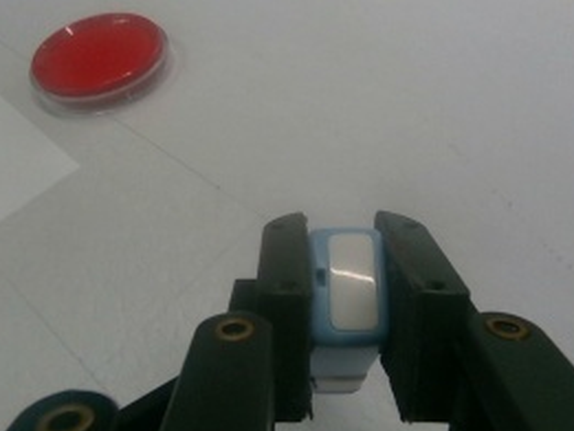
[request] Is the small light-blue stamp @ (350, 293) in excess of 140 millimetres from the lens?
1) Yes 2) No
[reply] 2)
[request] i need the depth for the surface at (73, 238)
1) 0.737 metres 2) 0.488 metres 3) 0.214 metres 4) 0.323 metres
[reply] 3)
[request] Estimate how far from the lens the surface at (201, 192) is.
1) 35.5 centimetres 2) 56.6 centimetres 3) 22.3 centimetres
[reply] 3)
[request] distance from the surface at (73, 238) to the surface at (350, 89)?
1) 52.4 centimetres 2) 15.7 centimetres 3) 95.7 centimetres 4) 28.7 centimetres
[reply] 2)
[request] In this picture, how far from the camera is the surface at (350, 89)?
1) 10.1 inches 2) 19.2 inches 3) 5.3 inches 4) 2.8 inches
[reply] 1)
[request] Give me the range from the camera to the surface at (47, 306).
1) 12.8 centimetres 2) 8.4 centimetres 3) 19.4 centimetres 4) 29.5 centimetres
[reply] 3)
